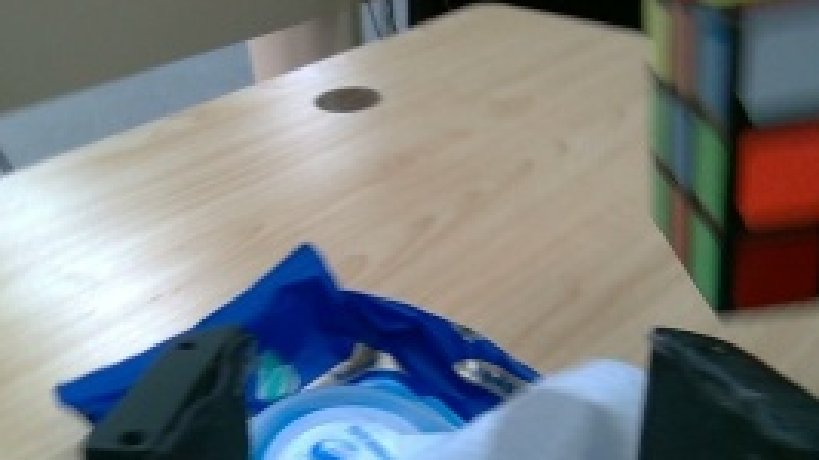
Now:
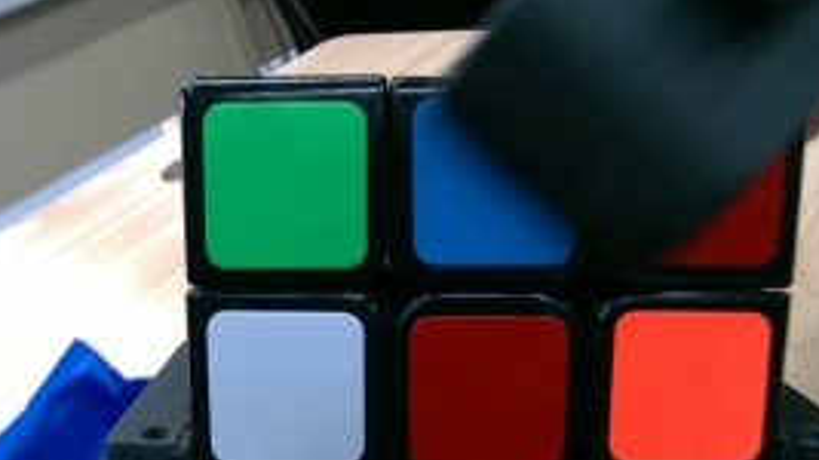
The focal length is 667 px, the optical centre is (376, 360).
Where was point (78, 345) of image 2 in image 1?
[305, 249]
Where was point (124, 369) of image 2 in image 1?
hidden
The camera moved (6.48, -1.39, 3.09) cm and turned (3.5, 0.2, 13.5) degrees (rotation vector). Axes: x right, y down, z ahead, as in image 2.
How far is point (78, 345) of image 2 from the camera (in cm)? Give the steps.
Match in image 1: (305, 249)
Lens distortion: small
Without the rotation = (305, 249) rotated by (-3.5, -0.2, -13.5) degrees = (284, 310)
Disparity in x = 284 − 78 = 206 px
Pixels from centre = 284 − 376 = -92 px
Depth = (focal length × move right − pixels from centre × move ahead) ÷ disparity = (667 × 6.48 − (-92) × 3.09) ÷ 206 = (4322.16 − (-284.28)) ÷ 206 = 4606.44 ÷ 206 = 22.4 cm
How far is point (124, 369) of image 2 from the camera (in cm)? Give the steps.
Match in image 1: hidden, so can't triangulate
Depth by eye ≈ 28.2 cm
